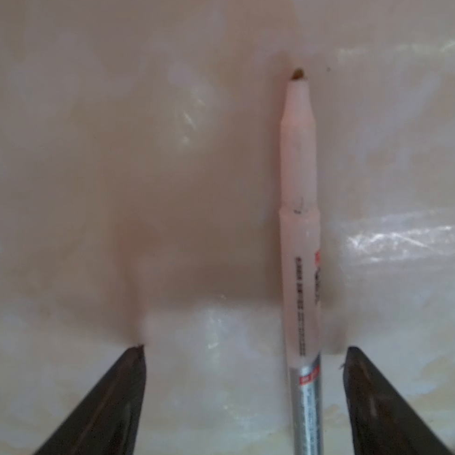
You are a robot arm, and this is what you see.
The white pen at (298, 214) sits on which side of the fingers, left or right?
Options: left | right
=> right
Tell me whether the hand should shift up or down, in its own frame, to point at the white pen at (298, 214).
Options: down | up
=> up
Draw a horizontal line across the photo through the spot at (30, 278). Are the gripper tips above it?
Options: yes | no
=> no
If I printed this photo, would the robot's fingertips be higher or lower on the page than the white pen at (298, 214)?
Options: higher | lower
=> lower
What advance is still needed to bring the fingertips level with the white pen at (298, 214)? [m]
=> 0.007 m
